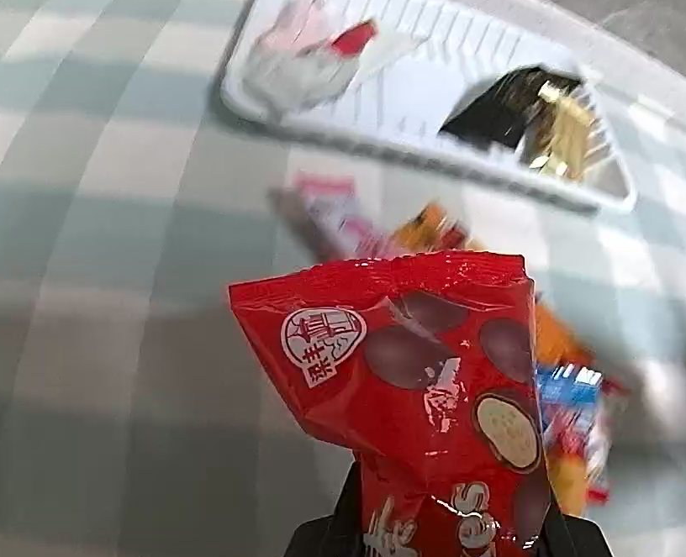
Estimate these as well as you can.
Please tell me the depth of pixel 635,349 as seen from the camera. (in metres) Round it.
Roughly 0.32 metres from the viewpoint.
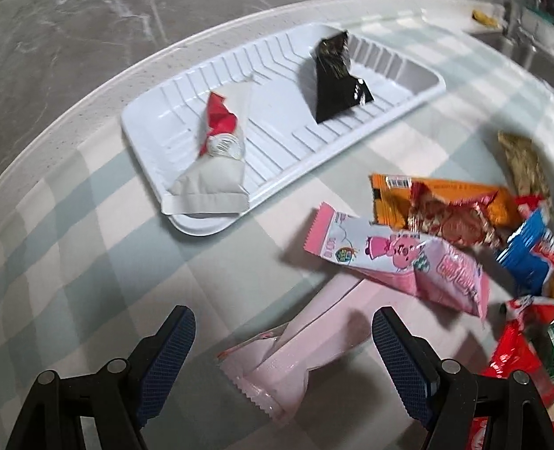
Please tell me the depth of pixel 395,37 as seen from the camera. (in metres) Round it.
Roughly 0.38 metres from the viewpoint.
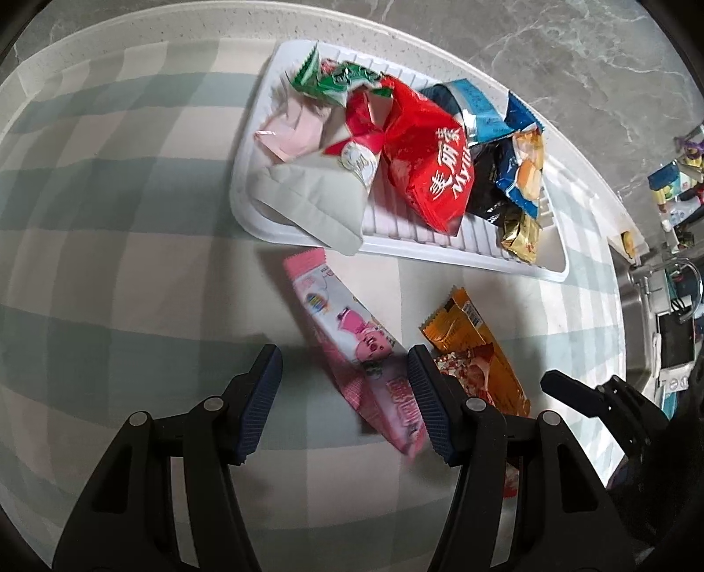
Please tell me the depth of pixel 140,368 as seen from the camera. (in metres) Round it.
Roughly 0.11 metres from the viewpoint.
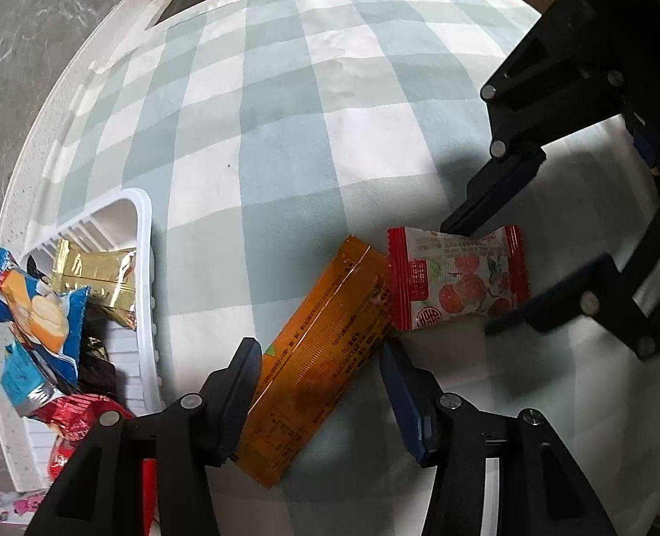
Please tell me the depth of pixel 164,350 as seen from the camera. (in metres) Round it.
Roughly 0.15 metres from the viewpoint.
